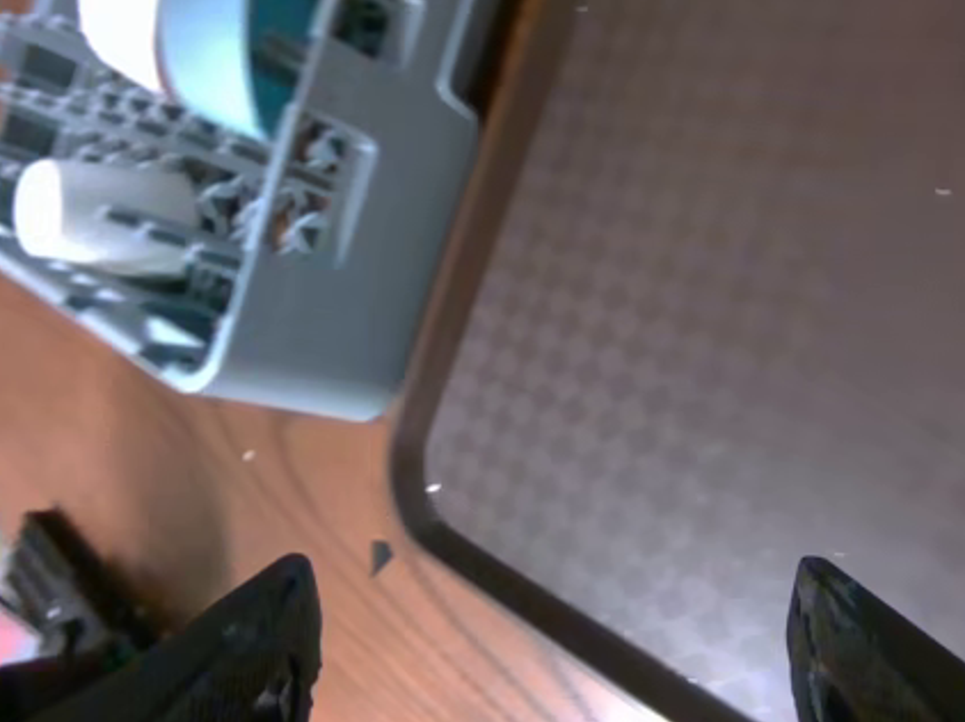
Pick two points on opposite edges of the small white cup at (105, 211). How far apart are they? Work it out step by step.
True size ≈ 6.1 cm
Edges: (100, 267), (110, 167)
Size in the image = √((110 − 100)² + (267 − 167)²) = 100 px
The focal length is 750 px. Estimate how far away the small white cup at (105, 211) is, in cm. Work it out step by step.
Distance from the camera = focal length × true size / size in the image = 750 × 6.1 / 100 = 45.8 cm
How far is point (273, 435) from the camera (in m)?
0.44
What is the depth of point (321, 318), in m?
0.34
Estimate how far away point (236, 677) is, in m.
0.08
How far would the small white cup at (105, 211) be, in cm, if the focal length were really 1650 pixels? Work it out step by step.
Distance from the camera = focal length × true size / size in the image = 1650 × 6.1 / 100 = 100.7 cm
